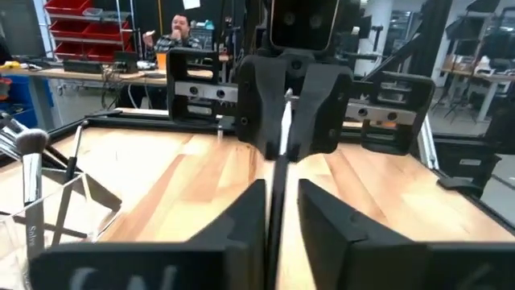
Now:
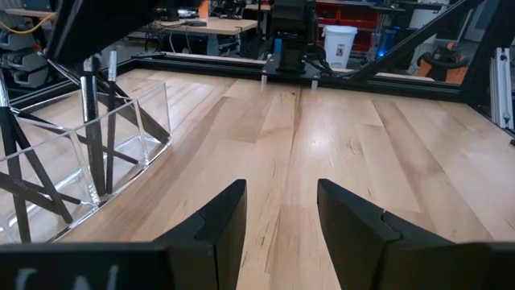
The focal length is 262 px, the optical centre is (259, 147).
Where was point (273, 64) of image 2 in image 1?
[229, 120]
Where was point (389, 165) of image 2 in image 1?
hidden
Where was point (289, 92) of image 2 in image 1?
[244, 145]
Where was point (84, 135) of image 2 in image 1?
[23, 215]
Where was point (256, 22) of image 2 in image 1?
[213, 74]
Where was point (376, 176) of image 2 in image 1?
hidden
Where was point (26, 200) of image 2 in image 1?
out of view
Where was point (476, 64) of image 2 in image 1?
hidden
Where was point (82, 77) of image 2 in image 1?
[25, 156]
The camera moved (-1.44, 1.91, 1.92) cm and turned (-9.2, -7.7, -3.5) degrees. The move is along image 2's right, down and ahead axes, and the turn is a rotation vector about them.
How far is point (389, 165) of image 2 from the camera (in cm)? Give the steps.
In image 1: hidden, so can't triangulate
Estimated depth ≈ 31.5 cm
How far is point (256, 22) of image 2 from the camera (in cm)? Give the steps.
In image 1: (213, 74)
Lens distortion: small
Corrected for the turn = (213, 74) rotated by (9.2, 7.7, 3.5) degrees = (253, 26)
Parallax in y = 26 - 22 = 4 px, too small to triangulate
Estimated depth ≈ 211.7 cm
